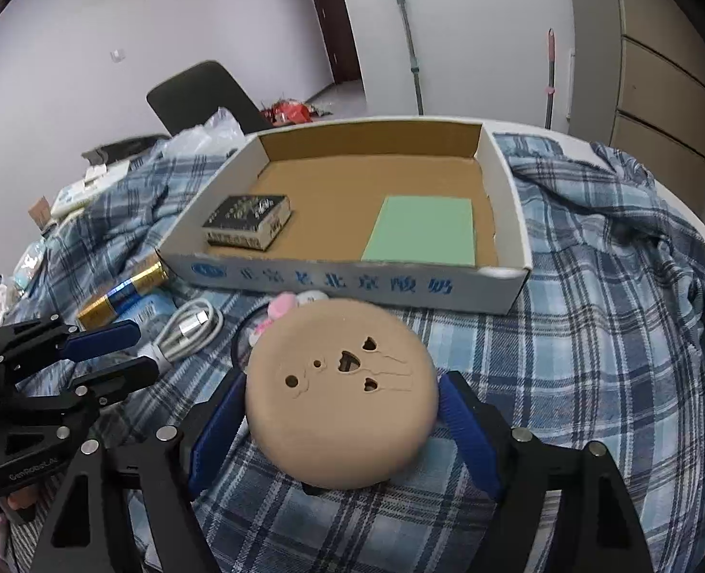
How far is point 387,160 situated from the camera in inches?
10.62

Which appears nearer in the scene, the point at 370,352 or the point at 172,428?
the point at 172,428

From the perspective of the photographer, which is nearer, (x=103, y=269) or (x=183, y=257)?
(x=183, y=257)

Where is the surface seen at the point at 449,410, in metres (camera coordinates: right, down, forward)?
(0.038, 0.047, 0.102)

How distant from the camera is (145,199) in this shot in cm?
27.8

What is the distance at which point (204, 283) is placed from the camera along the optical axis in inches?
7.97

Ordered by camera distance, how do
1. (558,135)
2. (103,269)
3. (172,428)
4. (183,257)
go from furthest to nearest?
(558,135) → (103,269) → (183,257) → (172,428)

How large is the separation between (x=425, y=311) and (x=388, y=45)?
4.276 feet

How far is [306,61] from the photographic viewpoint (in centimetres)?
270.9

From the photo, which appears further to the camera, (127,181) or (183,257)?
(127,181)

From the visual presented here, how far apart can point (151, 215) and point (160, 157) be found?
0.660ft

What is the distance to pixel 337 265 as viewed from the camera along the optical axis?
0.484ft

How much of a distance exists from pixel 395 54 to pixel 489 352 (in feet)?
4.330

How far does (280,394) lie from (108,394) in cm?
9.5

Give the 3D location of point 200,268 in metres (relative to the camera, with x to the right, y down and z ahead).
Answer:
(-0.105, -0.013, 0.184)

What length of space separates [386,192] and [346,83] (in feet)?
13.739

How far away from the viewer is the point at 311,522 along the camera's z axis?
0.102 meters

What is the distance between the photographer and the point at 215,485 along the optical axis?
0.115 metres

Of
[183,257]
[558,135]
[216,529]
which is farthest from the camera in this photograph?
[558,135]

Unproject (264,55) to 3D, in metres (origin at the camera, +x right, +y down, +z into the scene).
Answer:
(-0.807, -2.222, 2.080)

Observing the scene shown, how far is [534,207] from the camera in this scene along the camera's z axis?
0.655 feet

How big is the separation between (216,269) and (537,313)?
0.671 feet

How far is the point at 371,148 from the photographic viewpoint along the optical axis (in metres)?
0.276
